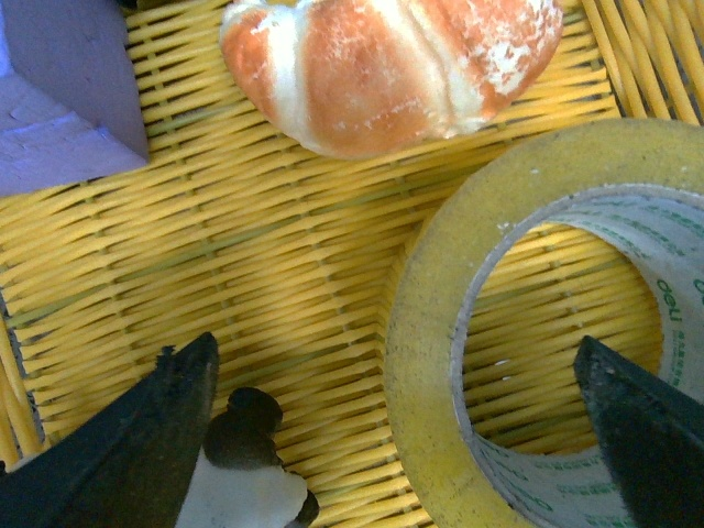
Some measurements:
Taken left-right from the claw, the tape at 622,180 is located 49 mm to the right.
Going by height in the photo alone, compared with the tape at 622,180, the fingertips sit lower.
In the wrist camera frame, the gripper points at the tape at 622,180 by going up.
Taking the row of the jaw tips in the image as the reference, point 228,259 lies above it.
